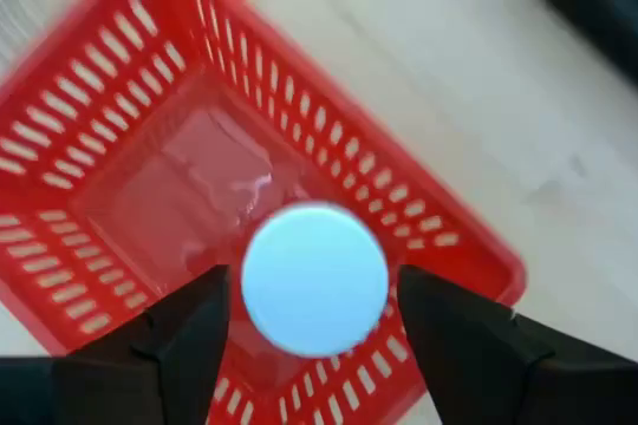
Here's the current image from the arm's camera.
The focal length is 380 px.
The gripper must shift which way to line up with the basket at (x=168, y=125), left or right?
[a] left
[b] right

a

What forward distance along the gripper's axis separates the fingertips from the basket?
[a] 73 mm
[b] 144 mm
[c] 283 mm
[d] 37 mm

a

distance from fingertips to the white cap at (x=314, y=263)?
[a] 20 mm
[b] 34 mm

a

